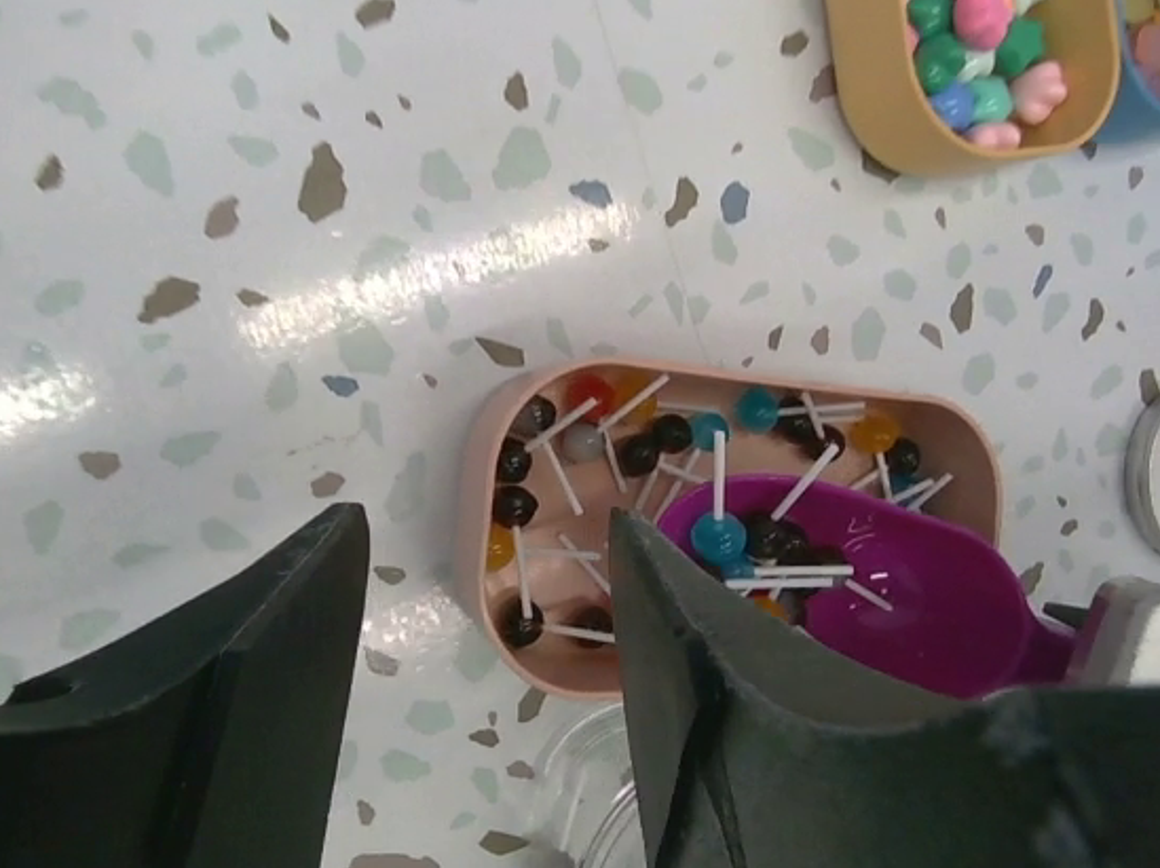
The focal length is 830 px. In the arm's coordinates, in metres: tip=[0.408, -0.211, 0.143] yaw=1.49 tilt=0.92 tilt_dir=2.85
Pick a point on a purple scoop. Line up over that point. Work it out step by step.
Purple scoop: pixel (962, 634)
Going straight down, the gripper lands at: (397, 481)
Offset right in the picture ≈ 0.167 m
Offset up in the picture ≈ -0.047 m
Picture right, in the arm's axes = (cos(yaw), sin(yaw)) = (cos(1.49), sin(1.49)) = (0.081, 0.997)
Picture up, in the arm's axes = (-sin(yaw), cos(yaw)) = (-0.997, 0.081)
Move = offset right · picture right + offset up · picture up = 0.167 · (0.081, 0.997) + (-0.047) · (-0.997, 0.081) = (0.060, 0.163) m
New position = tip + move = (0.408, -0.211) + (0.060, 0.163) = (0.468, -0.048) m
Length of the move = √(0.060² + 0.163²) = 0.174 m
Lined up already (within 0.02 m)? 0.174 ≥ 0.02, so no
